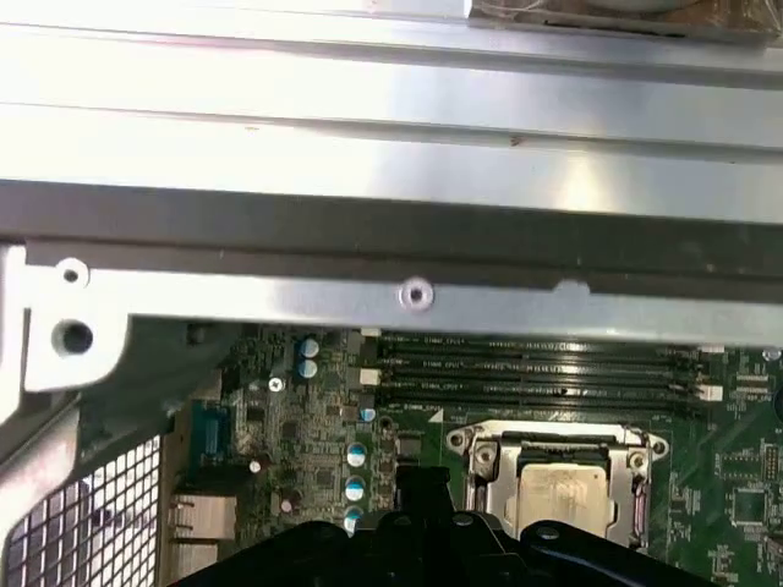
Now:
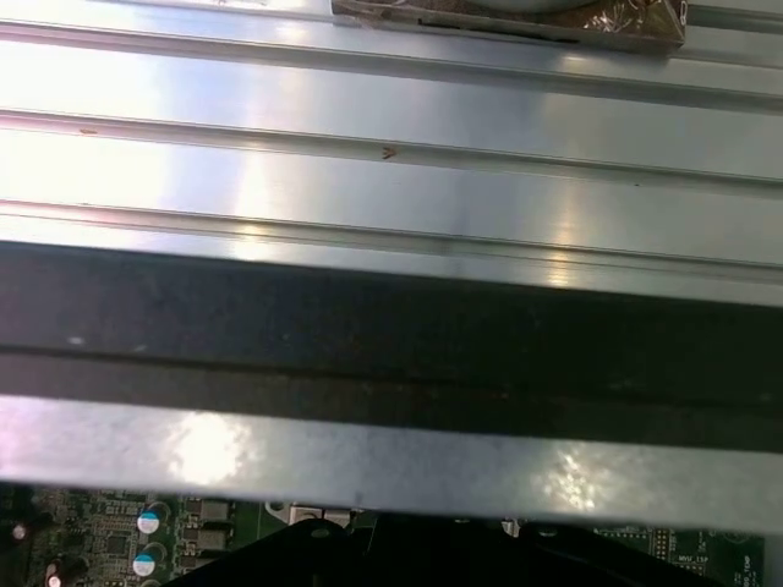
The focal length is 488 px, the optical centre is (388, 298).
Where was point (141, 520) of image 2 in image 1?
[350, 456]
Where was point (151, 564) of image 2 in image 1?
[360, 491]
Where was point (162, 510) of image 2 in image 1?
[362, 448]
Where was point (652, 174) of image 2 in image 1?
[747, 153]
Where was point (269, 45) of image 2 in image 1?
[412, 46]
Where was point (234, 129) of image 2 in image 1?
[385, 122]
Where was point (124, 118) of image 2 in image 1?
[289, 115]
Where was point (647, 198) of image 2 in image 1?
[743, 175]
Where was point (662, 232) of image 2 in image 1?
[756, 204]
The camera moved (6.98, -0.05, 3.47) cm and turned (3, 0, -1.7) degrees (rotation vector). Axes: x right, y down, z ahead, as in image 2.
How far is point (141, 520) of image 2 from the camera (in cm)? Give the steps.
In image 1: (350, 456)
Lens distortion: small
Corrected for the turn = (350, 456) rotated by (-3, 0, 1.7) degrees = (344, 484)
Disparity in x = 344 - 141 = 203 px
Pixels from centre = 344 - 388 = -44 px
Depth = (focal length * move right - pixels from centre * move ahead) / disparity = (488 * 6.98 - (-44) * 3.47) / 203 = (3406.24 - (-152.68)) / 203 = 3558.92 / 203 = 17.5 cm
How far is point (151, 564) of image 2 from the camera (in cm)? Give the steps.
In image 1: (360, 491)
Lens distortion: small
Corrected for the turn = (360, 491) rotated by (-3, 0, 1.7) degrees = (353, 520)
Disparity in x = 353 - 151 = 202 px
Pixels from centre = 353 - 388 = -35 px
Depth = (focal length * move right - pixels from centre * move ahead) / disparity = (488 * 6.98 - (-35) * 3.47) / 202 = (3406.24 - (-121.45)) / 202 = 3527.69 / 202 = 17.5 cm
